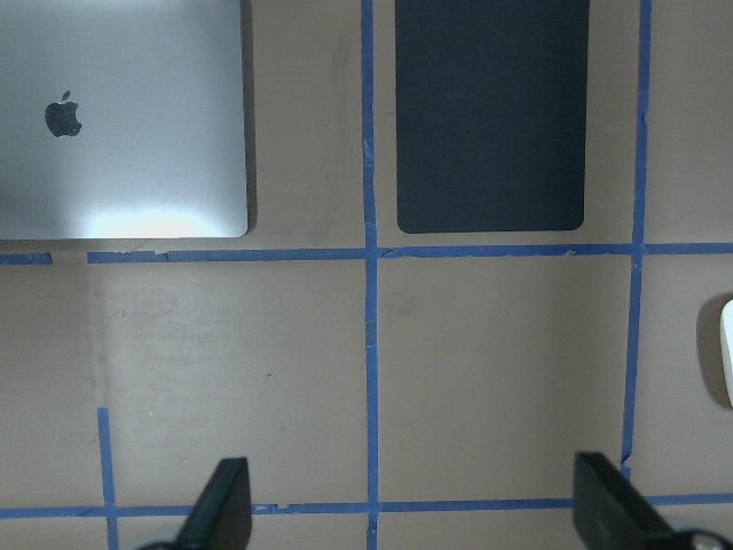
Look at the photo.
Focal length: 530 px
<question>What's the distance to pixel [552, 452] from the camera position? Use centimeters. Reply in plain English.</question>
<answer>Measured from the camera, pixel [552, 452] is 49.5 centimeters away.</answer>
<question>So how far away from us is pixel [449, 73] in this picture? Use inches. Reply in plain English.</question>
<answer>Pixel [449, 73] lies at roughly 17.8 inches from the camera.</answer>
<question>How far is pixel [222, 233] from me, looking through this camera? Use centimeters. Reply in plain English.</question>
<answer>Pixel [222, 233] is at a depth of 46.0 centimeters.</answer>
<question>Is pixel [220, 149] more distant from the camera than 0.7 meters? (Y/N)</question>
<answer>N</answer>
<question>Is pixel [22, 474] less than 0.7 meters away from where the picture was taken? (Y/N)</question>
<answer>Y</answer>
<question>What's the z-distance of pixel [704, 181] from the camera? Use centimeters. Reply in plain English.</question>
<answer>The camera sees pixel [704, 181] at a depth of 46.7 centimeters.</answer>
